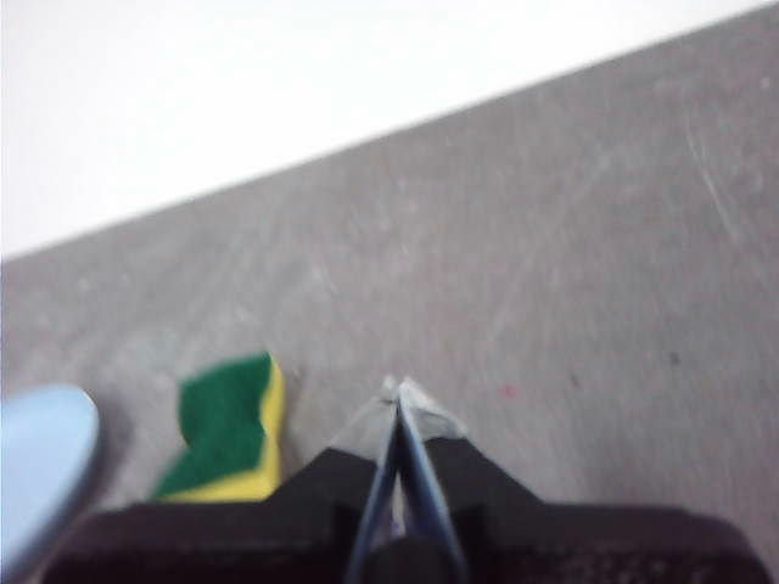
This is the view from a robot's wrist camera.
Determine the lateral and vertical displacement of the end effector required to align it with the sponge at (229, 428) in the gripper's frame. (in m)
Answer:
It needs 0.102 meters left and 0.125 meters down.
to get to the plate at (43, 467), which way does the gripper go and how far on each axis
(in m)
Answer:
I'd say 0.260 meters left, 0.195 meters down and 0.214 meters forward.
How much more forward travel do the fingers need to be level with the sponge at (229, 428)? (in m)
Answer:
It's 0.163 meters.
